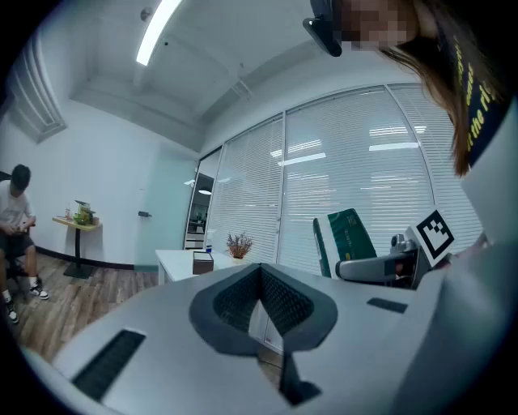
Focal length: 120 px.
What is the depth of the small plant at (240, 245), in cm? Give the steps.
Physical size ≈ 18.3 cm
Edges: (228, 247), (252, 245)
Apparent size = √((252 - 228)² + (247 - 245)²) = 24 px
Distance = focal length × physical size / apparent size = 120 × 18.3 / 24 = 91.5 cm
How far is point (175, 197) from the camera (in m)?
2.09
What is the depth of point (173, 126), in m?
2.02
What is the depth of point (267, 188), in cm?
116.4
